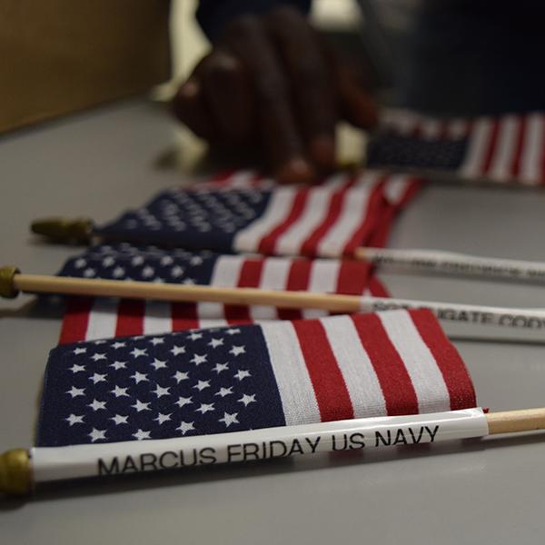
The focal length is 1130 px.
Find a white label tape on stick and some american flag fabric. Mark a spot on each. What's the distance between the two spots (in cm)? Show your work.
White label tape on stick: pixel (252, 444), depth ≈ 25.7 cm
American flag fabric: pixel (252, 379), depth ≈ 28.1 cm
Gap in the image plane ≈ 1.3 cm
Depth gap = 28.1 - 25.7 = 2.4 cm
Distance = √(gap in the image plane² + depth gap²) = √(1.3² + 2.4²) = 2.7 cm
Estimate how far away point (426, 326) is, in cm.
30.4
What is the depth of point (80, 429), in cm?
26.3
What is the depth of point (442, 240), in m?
0.410
